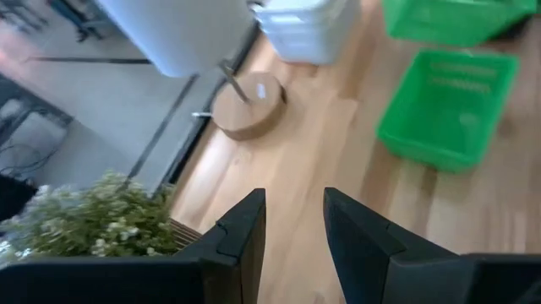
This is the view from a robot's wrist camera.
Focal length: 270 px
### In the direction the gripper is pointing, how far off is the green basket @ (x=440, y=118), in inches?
11.2 inches

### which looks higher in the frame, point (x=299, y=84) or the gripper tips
point (x=299, y=84)

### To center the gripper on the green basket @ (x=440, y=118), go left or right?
right

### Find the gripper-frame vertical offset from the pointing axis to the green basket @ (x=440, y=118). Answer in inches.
down by 1.1 inches

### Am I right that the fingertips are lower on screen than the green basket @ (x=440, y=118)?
yes

